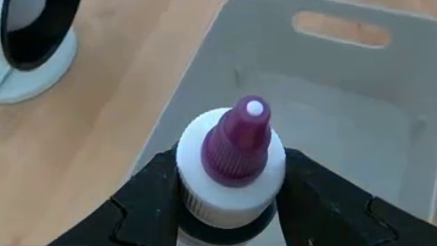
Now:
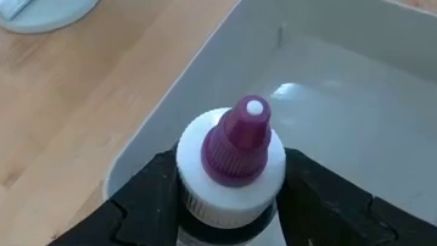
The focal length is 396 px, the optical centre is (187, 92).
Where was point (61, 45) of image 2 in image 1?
[44, 110]
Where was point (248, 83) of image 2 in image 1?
hidden
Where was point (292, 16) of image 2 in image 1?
[245, 58]
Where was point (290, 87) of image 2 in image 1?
hidden
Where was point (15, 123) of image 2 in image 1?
[12, 191]
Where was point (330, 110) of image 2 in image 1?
[291, 137]
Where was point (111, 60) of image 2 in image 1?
[91, 117]
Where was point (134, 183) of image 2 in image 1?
on the gripper
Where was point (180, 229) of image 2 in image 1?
on the gripper
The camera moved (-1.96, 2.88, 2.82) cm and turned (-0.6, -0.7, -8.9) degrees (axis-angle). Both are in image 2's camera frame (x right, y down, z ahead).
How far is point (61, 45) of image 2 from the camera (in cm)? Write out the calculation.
Match in image 1: (44, 110)
Lens distortion: small
Without the rotation = (44, 110) rotated by (0.6, 0.7, 8.9) degrees = (49, 84)
Shift in y = 84 - 45 = 39 px
Pixels from centre = 84 - 92 = -8 px
Depth = (focal length · move down - pixels from centre · move ahead) / shift = (396 · 2.88 - (-8) · 2.82) / 39 = (1140.48 - (-22.56)) / 39 = 1163.04 / 39 = 29.8 cm
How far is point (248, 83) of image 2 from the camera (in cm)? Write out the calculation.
Match in image 1: hidden, so can't triangulate
Depth ≈ 25.2 cm
